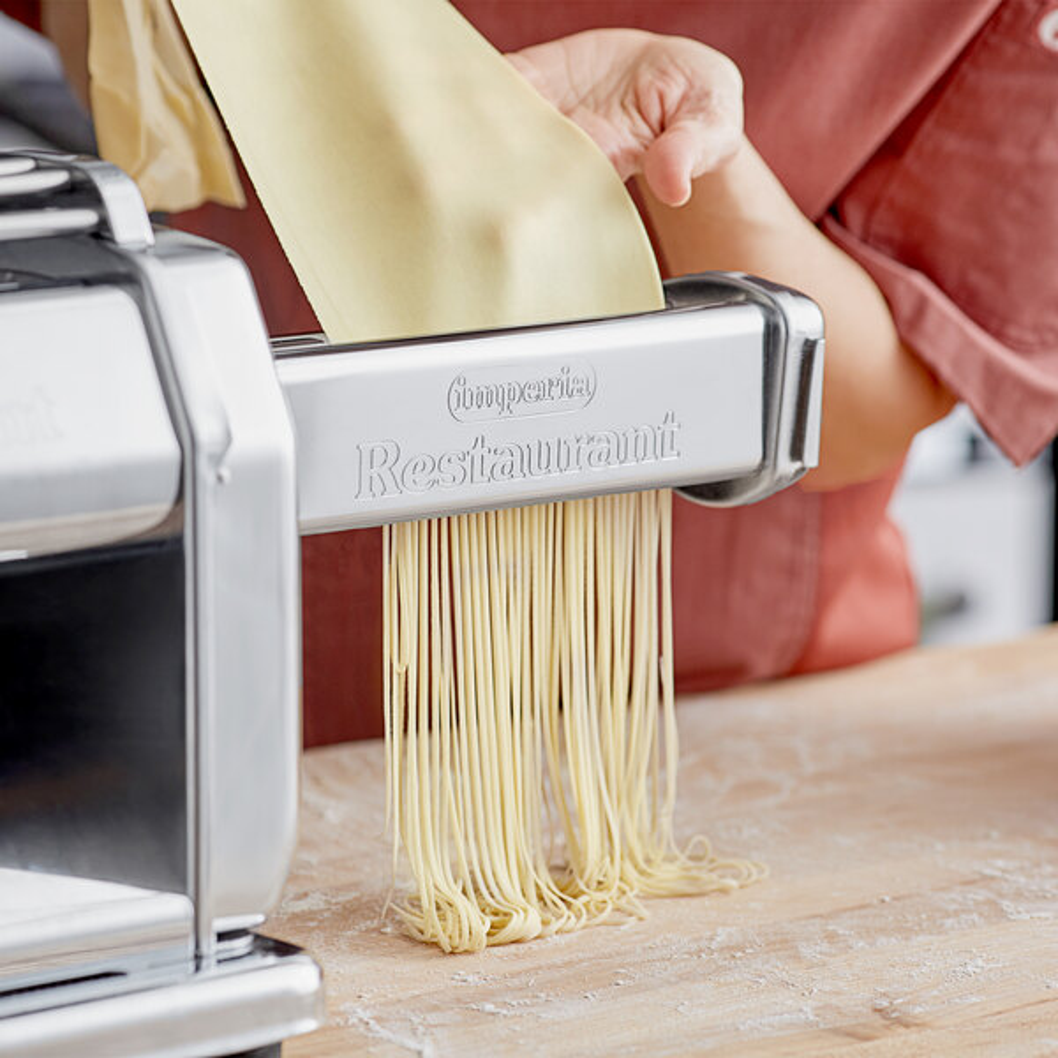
Compute the depth of the pasta machine attachment at (559, 411) in camera coordinates. Answer: 116.4 cm from the camera.
